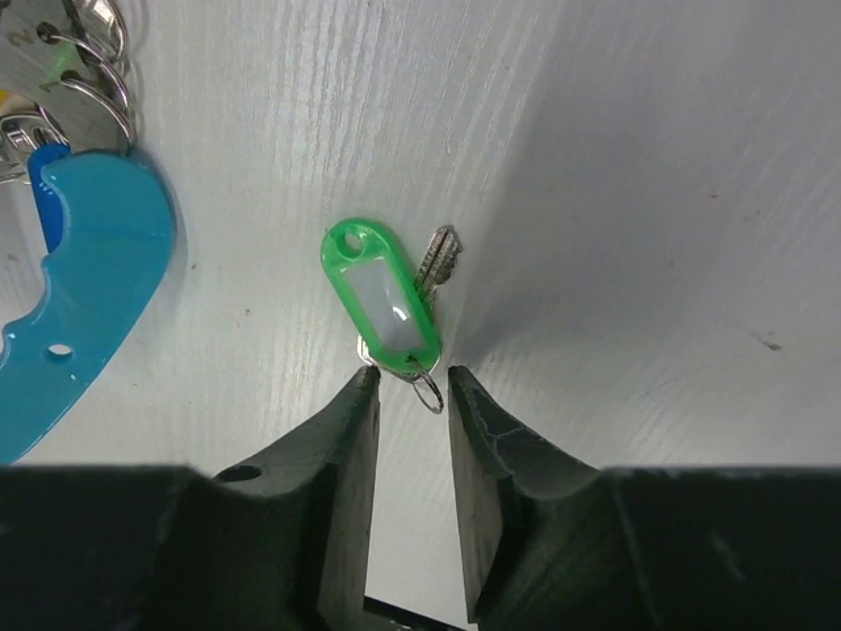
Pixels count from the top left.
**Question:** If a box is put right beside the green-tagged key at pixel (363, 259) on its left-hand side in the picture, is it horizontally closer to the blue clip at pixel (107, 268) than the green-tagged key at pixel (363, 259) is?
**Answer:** yes

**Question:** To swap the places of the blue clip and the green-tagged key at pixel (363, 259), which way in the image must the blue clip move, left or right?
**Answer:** right

